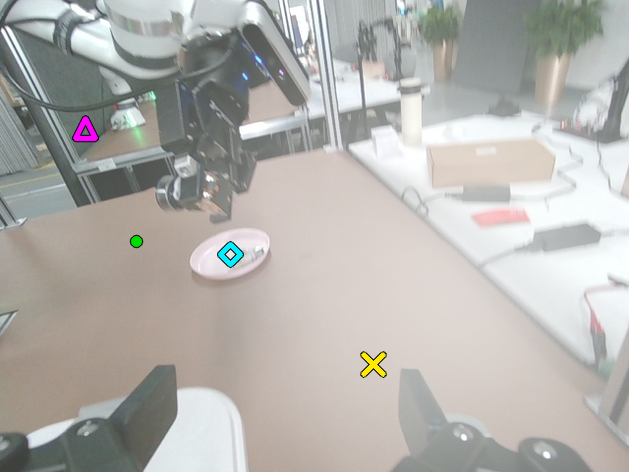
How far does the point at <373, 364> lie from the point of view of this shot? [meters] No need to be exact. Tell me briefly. It's about 0.56 meters away.
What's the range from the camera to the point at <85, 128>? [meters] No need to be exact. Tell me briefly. It's 2.05 meters away.
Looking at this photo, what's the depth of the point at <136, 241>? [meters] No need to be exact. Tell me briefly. Its depth is about 1.02 meters.
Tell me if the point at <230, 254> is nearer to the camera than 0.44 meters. No.
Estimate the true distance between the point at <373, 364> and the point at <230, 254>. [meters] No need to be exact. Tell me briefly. Straight line: 0.45 meters.
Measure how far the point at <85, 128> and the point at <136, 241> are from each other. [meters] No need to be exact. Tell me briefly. It comes to 1.42 meters.
